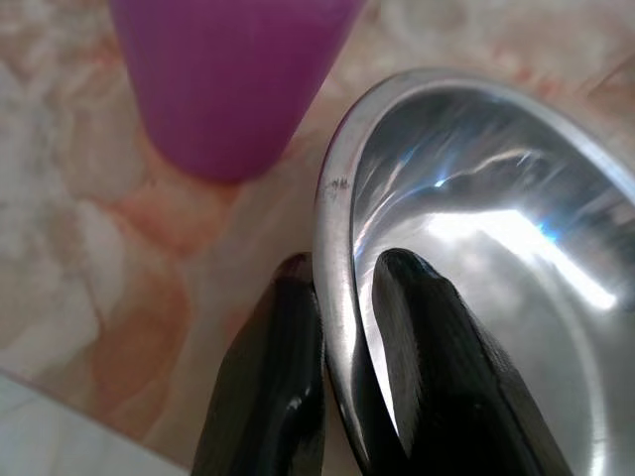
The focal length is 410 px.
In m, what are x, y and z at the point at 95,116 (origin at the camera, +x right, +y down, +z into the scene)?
(-0.084, -0.046, 0.149)

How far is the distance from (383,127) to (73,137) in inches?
4.29

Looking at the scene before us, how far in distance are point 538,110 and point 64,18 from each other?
196 mm

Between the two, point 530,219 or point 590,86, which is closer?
point 530,219

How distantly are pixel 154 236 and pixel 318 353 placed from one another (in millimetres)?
91

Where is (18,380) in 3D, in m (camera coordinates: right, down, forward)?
(-0.079, 0.037, 0.104)

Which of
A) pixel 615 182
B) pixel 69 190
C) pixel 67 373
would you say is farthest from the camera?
pixel 615 182

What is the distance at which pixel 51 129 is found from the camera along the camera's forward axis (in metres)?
0.141

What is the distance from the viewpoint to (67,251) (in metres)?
0.123

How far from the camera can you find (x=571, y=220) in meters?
0.170

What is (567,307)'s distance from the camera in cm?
17.3

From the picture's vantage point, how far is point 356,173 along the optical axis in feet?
0.343

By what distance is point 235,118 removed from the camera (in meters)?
0.115

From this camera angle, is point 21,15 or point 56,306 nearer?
point 56,306

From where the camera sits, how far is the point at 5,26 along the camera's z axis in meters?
0.156

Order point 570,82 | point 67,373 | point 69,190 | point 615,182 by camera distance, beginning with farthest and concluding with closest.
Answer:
point 570,82 > point 615,182 > point 69,190 > point 67,373

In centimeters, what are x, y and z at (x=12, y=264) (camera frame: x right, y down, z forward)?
(-9.0, 0.7, 11.6)

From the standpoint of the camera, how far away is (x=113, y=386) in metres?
0.110

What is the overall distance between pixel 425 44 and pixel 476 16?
76mm

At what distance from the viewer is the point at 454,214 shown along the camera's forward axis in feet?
0.555

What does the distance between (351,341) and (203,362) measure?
6.4 cm

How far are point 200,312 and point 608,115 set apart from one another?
307mm
